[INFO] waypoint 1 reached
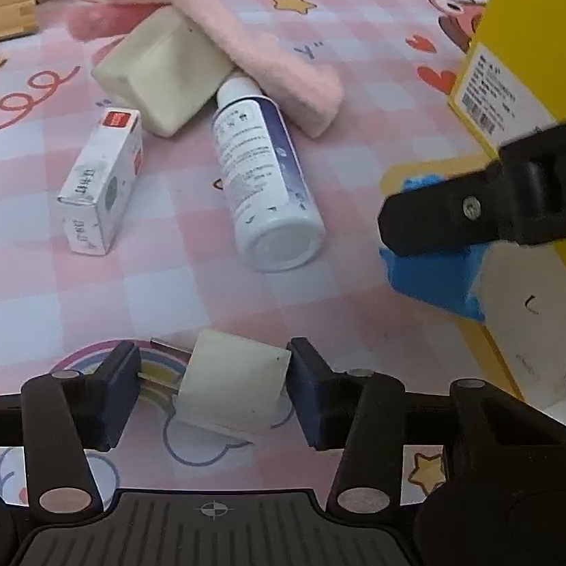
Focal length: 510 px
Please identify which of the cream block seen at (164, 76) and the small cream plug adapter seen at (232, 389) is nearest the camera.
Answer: The small cream plug adapter
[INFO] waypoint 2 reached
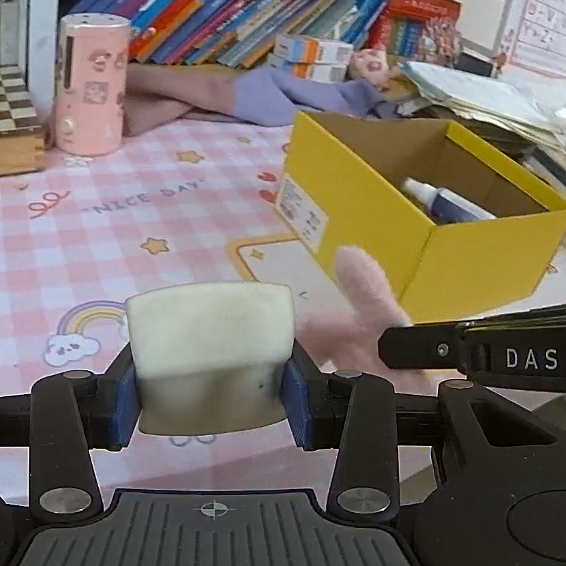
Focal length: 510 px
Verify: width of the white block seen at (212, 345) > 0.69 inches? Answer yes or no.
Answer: Yes
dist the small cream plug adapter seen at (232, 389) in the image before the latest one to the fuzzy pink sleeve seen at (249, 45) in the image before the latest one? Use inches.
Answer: 5.8 inches
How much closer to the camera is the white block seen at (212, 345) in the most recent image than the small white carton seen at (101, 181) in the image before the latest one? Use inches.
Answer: 2.3 inches
